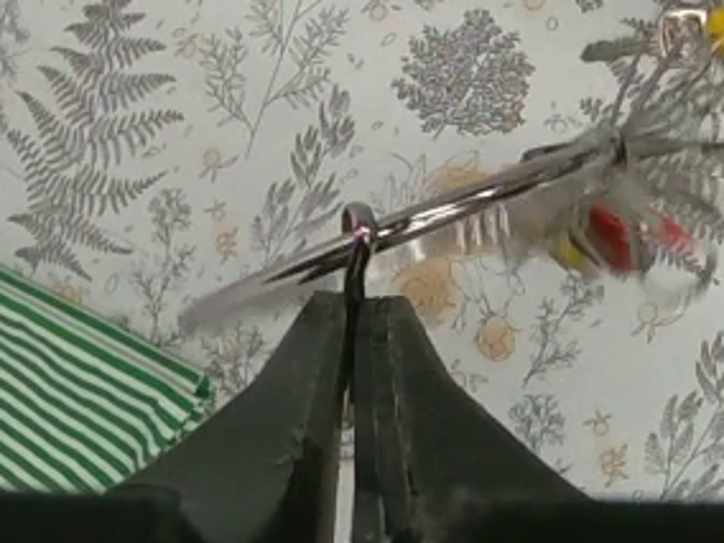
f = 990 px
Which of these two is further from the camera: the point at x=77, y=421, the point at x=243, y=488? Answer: point at x=77, y=421
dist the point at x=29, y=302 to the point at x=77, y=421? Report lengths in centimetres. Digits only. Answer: 6
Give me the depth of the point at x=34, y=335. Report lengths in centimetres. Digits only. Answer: 49
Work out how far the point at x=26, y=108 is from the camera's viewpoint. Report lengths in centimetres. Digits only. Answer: 52
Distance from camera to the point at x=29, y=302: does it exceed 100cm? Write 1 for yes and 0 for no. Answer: 0
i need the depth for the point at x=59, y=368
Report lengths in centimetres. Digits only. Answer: 48
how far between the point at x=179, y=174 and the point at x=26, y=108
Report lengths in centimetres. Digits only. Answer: 10
